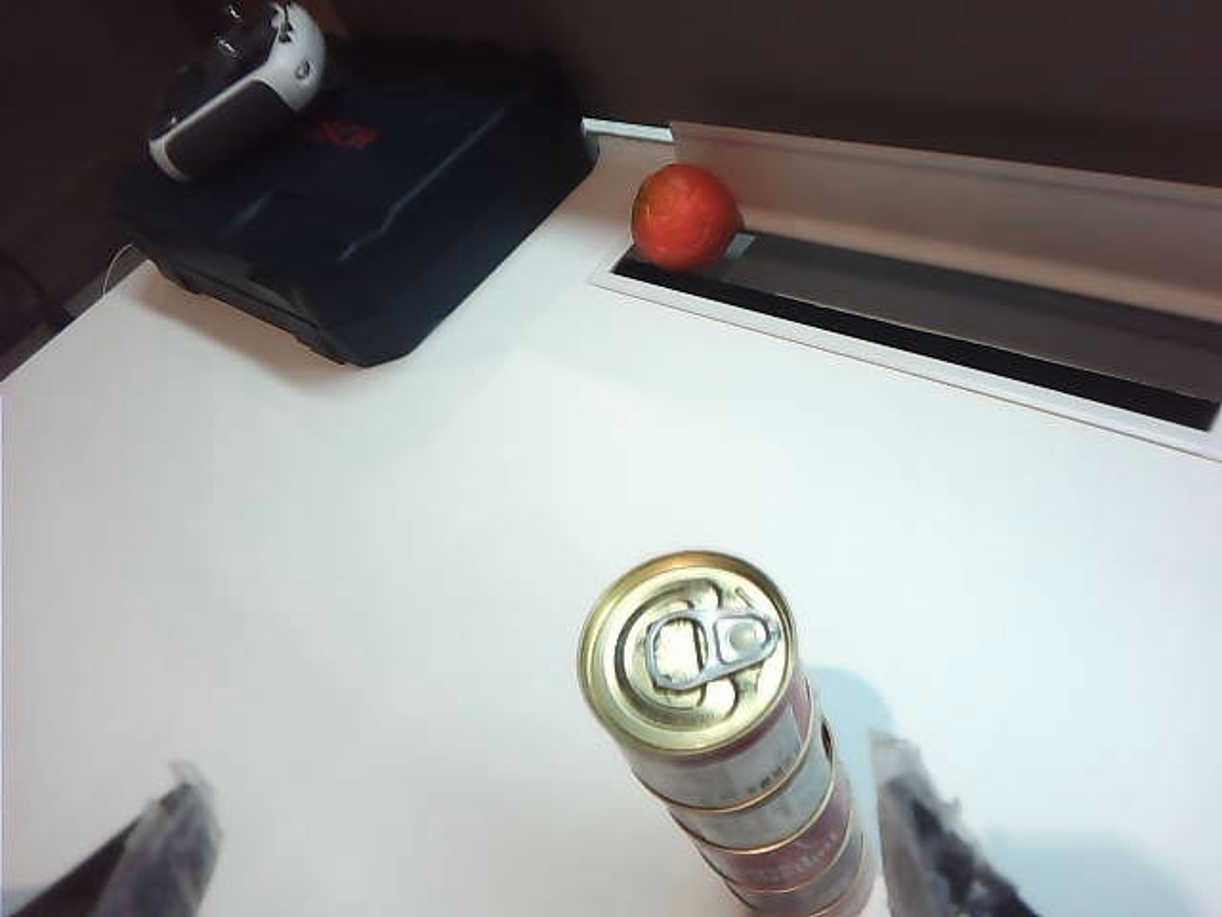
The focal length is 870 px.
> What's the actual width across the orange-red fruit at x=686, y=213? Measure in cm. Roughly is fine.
about 7 cm
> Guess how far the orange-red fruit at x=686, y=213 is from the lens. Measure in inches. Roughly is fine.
about 22 in
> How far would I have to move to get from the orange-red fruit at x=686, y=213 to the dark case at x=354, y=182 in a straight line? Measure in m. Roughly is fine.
about 0.26 m
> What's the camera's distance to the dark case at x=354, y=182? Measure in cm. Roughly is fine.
about 65 cm
